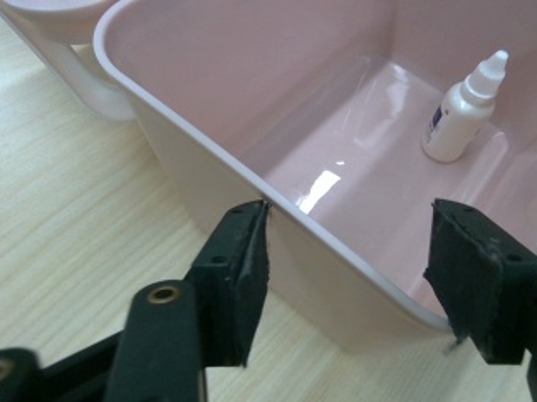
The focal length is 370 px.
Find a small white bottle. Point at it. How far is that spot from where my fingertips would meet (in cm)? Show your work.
Where the fingertips would meet: at (351, 225), depth ≈ 11.4 cm
Small white bottle: at (465, 111), depth ≈ 22.1 cm
Ahead = object depth - fingertip depth = 22.1 - 11.4 = 10.7 cm
Right of the fingertips ≈ 7.9 cm
Down from the fingertips ≈ -6.2 cm
Total distance = sqrt(ahead^2 + right^2 + down^2) = sqrt(10.7^2 + 7.9^2 + (-6.2)^2) = 14.7 cm
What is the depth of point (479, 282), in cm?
7.5
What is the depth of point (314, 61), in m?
0.25
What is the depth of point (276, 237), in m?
0.11
